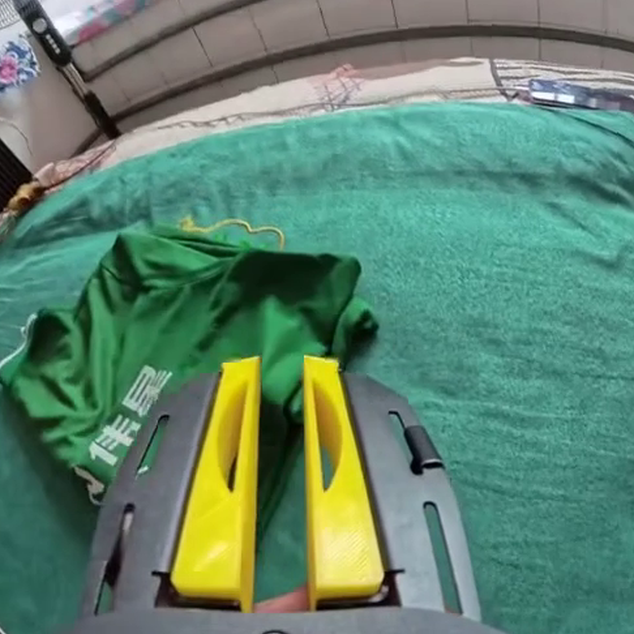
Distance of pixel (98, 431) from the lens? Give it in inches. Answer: 12.6in
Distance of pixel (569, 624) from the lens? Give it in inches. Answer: 6.1in
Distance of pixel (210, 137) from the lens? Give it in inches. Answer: 25.0in
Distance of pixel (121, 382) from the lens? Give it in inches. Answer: 14.4in
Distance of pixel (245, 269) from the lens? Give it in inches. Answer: 15.1in
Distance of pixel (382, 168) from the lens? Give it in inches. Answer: 17.7in
